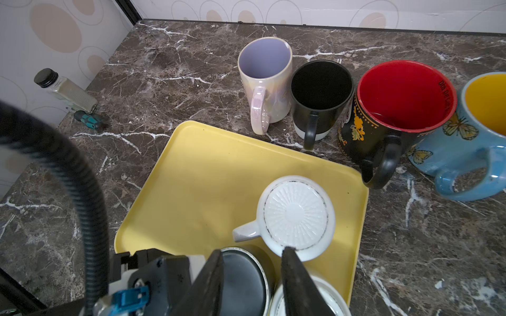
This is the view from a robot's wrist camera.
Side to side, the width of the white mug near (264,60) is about 7.3 centimetres.
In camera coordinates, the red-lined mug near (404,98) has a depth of 26.0 centimetres.
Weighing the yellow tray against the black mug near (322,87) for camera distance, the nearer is the black mug.
